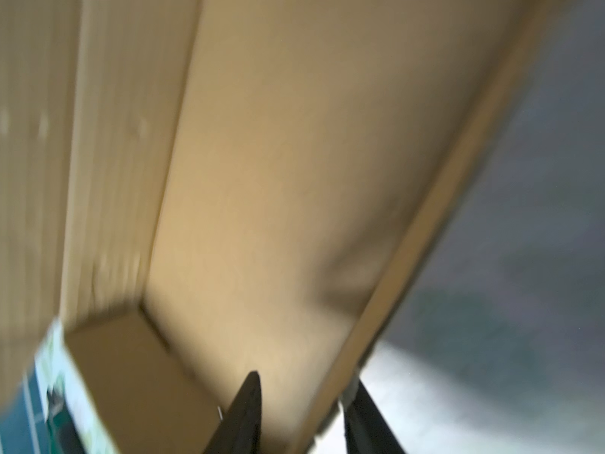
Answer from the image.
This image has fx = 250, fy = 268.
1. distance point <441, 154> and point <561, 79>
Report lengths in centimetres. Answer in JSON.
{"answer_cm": 3.4}
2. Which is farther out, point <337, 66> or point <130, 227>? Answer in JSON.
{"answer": "point <130, 227>"}
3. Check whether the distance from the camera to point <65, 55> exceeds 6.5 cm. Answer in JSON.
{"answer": true}
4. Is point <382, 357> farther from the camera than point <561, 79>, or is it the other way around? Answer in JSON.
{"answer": "point <382, 357>"}
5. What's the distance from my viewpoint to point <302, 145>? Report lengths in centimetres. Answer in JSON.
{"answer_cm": 11.9}
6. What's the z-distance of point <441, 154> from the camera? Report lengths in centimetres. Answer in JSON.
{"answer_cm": 9.3}
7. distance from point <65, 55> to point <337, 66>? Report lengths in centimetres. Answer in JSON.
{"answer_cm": 12.2}
